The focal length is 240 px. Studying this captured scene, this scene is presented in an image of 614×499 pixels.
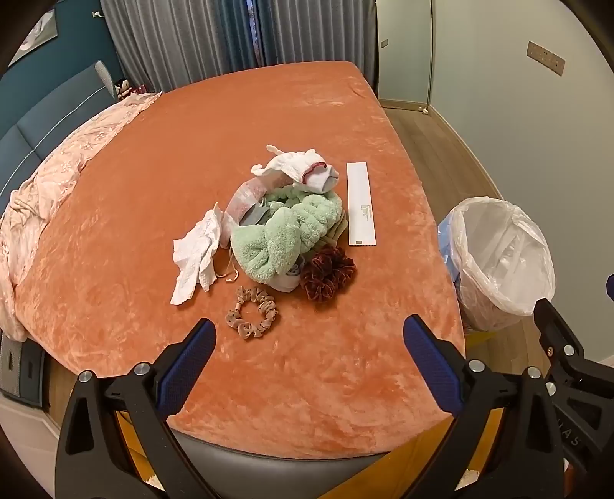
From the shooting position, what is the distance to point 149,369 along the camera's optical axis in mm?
64

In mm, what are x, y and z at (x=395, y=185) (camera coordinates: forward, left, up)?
(449, -177, 130)

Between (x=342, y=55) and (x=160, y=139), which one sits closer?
(x=160, y=139)

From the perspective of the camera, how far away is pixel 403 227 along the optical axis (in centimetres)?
38.8

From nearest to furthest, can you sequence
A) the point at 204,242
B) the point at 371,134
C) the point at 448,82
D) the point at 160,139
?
the point at 204,242, the point at 371,134, the point at 160,139, the point at 448,82

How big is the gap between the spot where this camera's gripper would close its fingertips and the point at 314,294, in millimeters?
170

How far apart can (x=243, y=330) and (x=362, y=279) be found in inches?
7.21

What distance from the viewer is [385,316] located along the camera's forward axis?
0.304 metres

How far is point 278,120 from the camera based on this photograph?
65.4 cm

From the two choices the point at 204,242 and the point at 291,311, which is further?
the point at 204,242

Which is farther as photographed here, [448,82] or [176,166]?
[448,82]

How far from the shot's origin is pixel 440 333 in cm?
28.0

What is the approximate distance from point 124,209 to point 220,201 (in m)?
0.325

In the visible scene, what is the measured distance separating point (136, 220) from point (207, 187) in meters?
0.205

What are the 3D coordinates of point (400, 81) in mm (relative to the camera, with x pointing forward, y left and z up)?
(1571, -803, 1466)

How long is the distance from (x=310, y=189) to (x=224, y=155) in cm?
36.2

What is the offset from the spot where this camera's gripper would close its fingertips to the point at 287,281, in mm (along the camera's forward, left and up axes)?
(186, 27, -9)

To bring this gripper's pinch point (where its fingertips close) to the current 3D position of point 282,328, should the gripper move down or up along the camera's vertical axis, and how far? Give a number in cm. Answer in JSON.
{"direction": "down", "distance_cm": 7.3}

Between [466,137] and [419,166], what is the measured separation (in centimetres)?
52.8

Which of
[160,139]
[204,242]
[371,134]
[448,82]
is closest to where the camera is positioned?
[204,242]

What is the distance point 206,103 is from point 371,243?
3.347ft

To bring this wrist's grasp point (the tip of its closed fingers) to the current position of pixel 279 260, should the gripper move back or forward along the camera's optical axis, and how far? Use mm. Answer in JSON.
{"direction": "forward", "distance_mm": 146}

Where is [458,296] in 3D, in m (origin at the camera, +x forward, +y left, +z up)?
(0.340, -0.257, -0.080)

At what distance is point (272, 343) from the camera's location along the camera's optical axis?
29.8cm

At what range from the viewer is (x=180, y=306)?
336 mm

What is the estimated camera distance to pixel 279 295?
33.7 cm

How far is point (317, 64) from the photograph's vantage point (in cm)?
110.8
